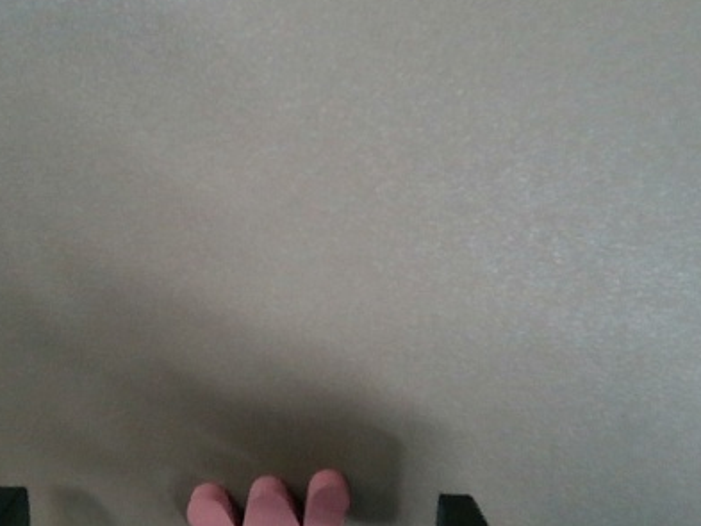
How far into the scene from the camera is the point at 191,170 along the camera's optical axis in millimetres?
145

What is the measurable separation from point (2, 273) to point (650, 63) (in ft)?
0.477

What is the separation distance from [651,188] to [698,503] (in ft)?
0.248

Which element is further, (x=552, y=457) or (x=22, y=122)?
(x=552, y=457)

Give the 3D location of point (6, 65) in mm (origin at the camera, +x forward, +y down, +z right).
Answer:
(137, -41, -72)

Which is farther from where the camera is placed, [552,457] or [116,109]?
[552,457]

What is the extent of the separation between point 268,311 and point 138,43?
63mm

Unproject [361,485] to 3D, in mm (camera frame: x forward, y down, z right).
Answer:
(160, 52, 2)

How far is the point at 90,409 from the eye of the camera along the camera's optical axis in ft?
0.495

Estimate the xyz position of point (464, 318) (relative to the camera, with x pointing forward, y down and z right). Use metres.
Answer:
(0.156, 0.012, 0.025)

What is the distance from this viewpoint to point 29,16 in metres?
0.136

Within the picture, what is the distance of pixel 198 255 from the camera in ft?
0.485

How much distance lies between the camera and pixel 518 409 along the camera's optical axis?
0.161 m

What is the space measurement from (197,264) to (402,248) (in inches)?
1.76

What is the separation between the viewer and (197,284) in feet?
0.488

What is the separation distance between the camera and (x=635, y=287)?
15.9cm

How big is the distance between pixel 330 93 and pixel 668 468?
0.115 m

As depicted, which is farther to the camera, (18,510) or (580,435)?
(580,435)

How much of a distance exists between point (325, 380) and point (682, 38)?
10.5cm

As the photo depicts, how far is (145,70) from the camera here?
0.140 meters

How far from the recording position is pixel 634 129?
0.503 feet
